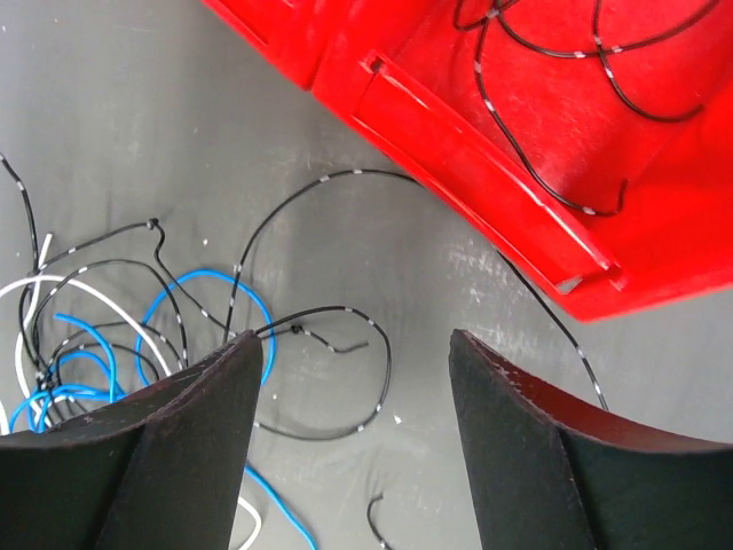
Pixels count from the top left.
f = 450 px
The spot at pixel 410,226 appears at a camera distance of 0.179 m.
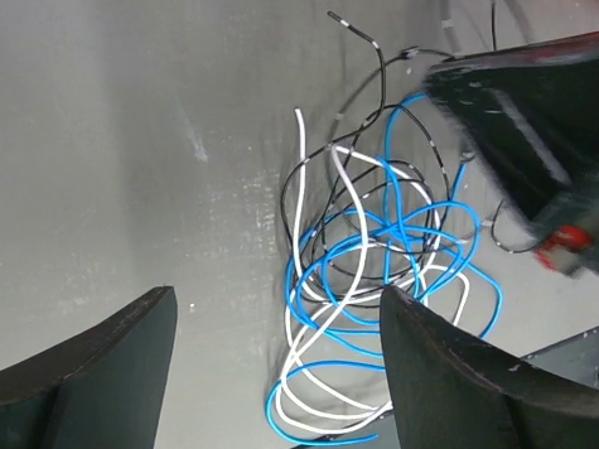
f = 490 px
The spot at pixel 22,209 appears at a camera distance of 0.167 m.
